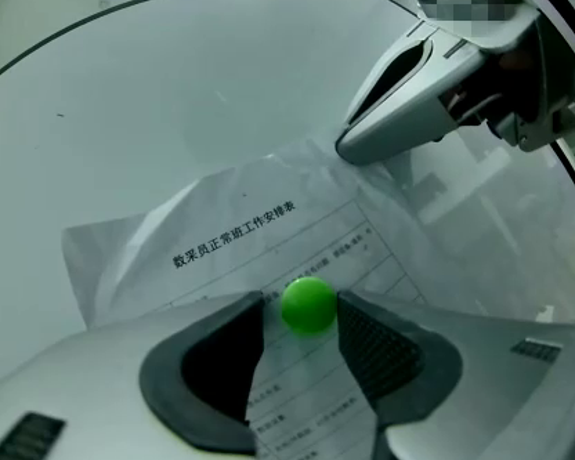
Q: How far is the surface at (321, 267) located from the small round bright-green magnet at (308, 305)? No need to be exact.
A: 1 in.
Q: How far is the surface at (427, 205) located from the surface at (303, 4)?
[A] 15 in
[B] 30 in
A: [A] 15 in
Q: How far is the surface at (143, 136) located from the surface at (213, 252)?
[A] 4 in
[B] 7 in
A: [A] 4 in
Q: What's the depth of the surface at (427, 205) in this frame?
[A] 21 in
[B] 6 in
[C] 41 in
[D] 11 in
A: [B] 6 in
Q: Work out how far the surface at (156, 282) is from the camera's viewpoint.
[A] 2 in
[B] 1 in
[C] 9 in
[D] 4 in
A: [D] 4 in
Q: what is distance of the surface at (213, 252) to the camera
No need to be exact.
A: 4 in.
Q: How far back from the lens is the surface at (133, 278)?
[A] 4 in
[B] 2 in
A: [A] 4 in
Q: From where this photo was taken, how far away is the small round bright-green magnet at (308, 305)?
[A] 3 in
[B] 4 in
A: [B] 4 in
